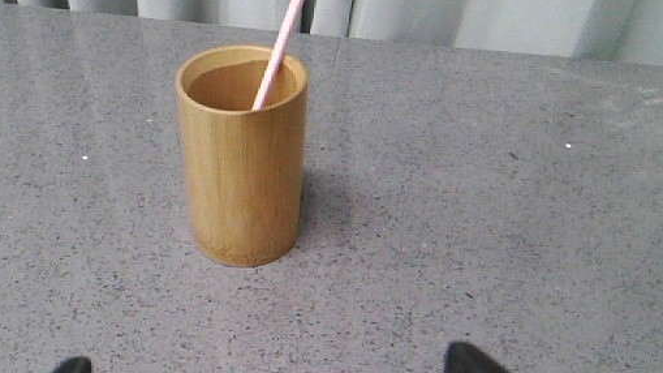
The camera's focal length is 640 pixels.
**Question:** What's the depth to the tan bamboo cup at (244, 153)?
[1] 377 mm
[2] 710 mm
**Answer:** [1]

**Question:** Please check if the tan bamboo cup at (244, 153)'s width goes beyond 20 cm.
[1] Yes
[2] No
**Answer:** [2]

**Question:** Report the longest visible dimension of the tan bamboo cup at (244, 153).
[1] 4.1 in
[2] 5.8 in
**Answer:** [2]

